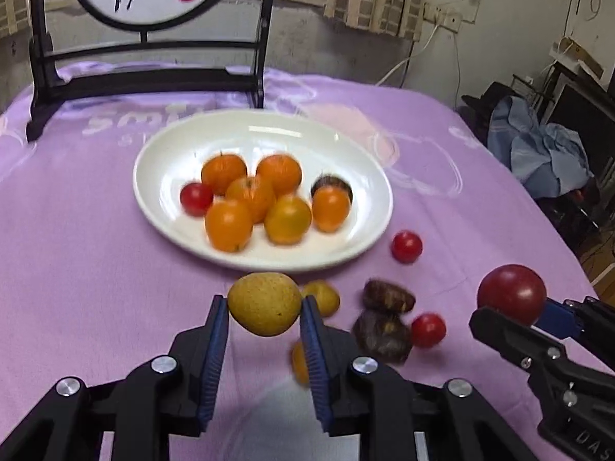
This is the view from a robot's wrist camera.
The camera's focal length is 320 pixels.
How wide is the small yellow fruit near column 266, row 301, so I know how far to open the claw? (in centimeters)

2.7 centimeters

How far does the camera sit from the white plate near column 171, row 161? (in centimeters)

32.7 centimeters

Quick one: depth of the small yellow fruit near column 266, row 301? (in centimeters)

11.0 centimeters

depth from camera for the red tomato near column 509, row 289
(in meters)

0.114 meters

